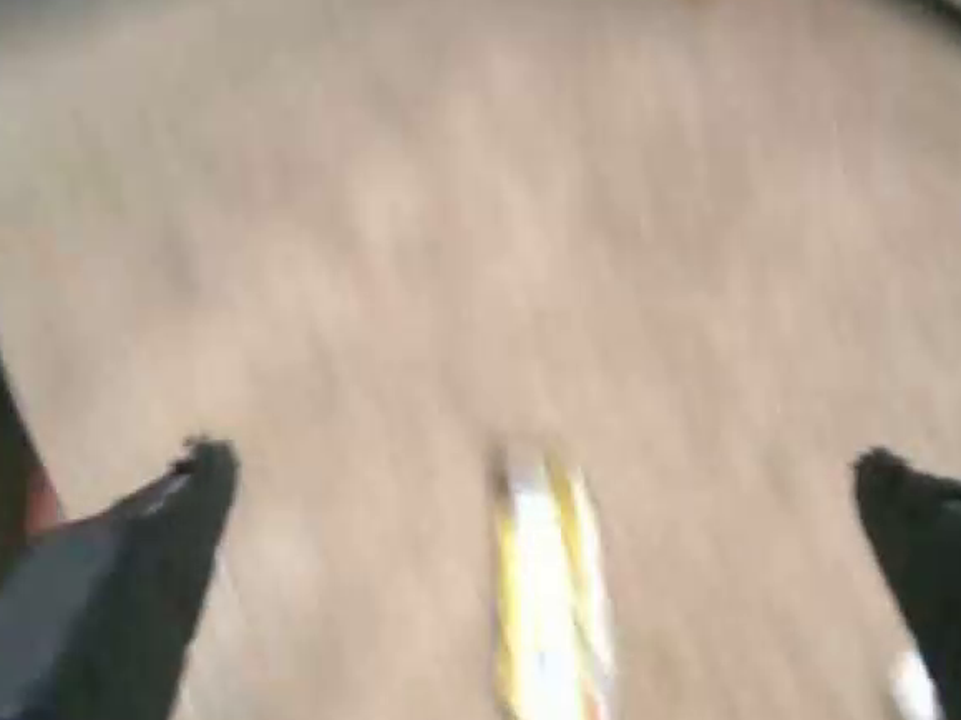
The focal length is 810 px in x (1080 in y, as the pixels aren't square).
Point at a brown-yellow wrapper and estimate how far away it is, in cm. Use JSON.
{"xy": [556, 629], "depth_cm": 54.6}
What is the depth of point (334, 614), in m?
0.523
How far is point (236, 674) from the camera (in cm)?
48.8
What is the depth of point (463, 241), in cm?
74.4
